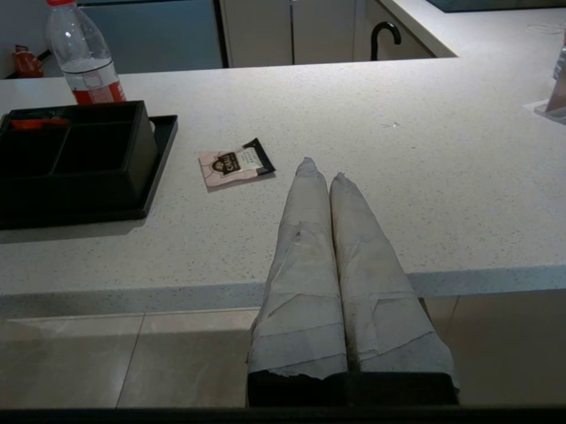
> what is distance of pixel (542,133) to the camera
Close to 55.6 cm.
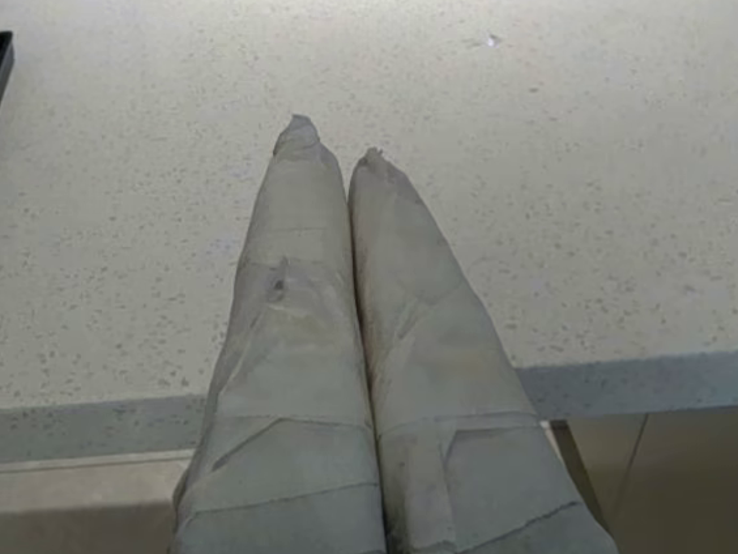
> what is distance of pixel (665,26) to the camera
Close to 62.4 cm.
